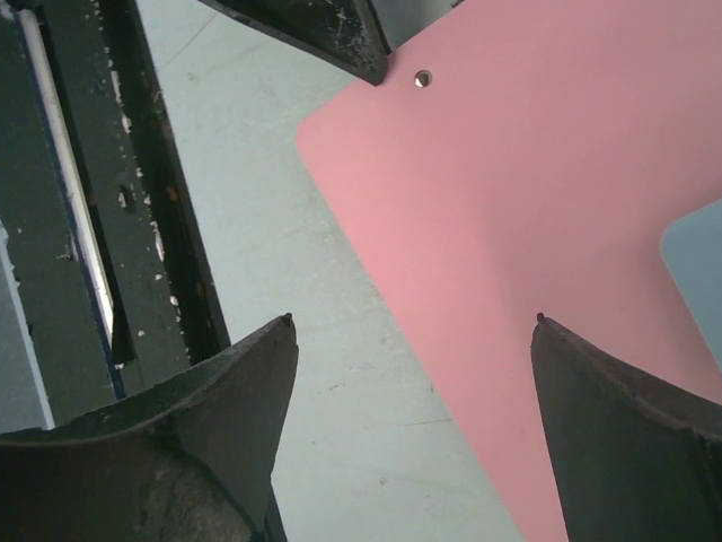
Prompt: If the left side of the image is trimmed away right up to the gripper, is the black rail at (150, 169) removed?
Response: yes

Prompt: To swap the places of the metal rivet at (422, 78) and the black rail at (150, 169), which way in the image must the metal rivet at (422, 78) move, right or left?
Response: left

